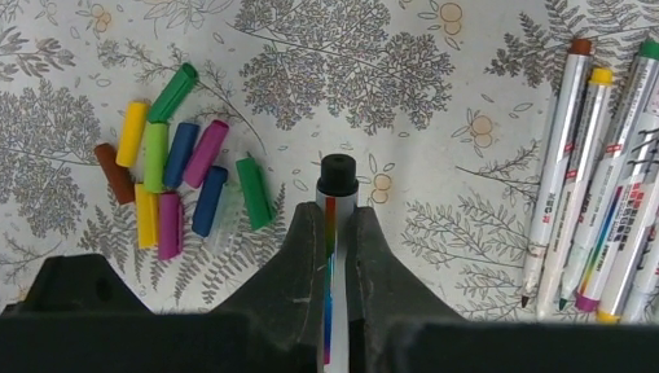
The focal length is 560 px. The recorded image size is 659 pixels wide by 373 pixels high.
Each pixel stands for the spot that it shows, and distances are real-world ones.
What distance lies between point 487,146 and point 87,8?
0.26 m

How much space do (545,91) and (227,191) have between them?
18.7 cm

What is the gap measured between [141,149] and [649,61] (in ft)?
0.93

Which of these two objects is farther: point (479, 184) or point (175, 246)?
point (175, 246)

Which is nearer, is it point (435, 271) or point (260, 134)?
point (435, 271)

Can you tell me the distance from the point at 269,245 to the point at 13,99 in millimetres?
209

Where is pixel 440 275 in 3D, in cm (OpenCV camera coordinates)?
(6.0, 4.7, 30.3)

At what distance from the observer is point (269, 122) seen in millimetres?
322

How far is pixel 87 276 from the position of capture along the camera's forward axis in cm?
17.3

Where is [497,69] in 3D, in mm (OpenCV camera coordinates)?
(85, -59, 276)

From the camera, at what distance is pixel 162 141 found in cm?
33.9

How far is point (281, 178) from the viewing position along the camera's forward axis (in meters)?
0.32

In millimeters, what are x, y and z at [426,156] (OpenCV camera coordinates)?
(52, -16, 295)

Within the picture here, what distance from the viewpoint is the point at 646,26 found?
252 mm

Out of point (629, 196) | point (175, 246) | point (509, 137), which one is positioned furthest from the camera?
point (175, 246)

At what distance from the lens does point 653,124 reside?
249mm

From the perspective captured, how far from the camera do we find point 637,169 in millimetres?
255

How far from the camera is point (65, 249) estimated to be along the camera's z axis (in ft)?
1.26

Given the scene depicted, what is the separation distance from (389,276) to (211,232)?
26.3cm

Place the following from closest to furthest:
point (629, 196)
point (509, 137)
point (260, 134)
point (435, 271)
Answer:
point (629, 196) → point (509, 137) → point (435, 271) → point (260, 134)

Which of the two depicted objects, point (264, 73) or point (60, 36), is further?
point (60, 36)

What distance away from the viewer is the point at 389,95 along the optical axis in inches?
11.68

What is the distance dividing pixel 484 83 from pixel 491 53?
0.050 feet
